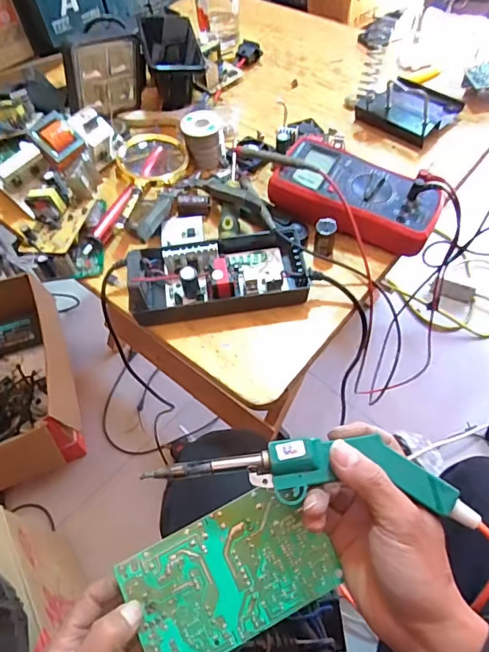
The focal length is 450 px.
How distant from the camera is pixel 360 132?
0.618 meters

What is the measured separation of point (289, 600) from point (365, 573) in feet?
0.214

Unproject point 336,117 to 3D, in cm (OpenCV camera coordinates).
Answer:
(13.0, -29.5, 64.0)

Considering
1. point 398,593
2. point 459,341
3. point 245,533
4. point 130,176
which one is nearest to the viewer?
point 398,593

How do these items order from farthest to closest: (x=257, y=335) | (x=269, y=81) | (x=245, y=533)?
(x=269, y=81), (x=257, y=335), (x=245, y=533)

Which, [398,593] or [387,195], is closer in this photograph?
[398,593]

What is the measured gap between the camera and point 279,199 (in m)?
0.509

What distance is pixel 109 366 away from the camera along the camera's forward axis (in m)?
1.065

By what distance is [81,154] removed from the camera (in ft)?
1.937

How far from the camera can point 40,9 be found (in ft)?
3.807

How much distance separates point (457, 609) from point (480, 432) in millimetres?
720

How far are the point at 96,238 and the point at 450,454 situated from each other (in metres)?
0.807

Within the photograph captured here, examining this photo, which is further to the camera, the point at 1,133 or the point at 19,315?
the point at 19,315

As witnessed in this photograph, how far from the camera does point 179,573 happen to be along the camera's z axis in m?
0.347

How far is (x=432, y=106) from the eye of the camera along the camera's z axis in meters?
0.617

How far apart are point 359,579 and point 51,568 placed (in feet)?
1.827

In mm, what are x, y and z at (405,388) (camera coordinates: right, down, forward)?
(373, 146, 1046)

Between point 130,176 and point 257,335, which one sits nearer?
point 257,335

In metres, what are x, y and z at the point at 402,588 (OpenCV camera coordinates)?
(0.099, 0.164, 0.282)

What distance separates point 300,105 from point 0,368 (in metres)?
0.853

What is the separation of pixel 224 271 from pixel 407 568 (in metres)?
0.285

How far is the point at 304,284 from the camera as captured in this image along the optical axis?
0.455 m

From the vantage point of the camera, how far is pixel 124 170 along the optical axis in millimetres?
562
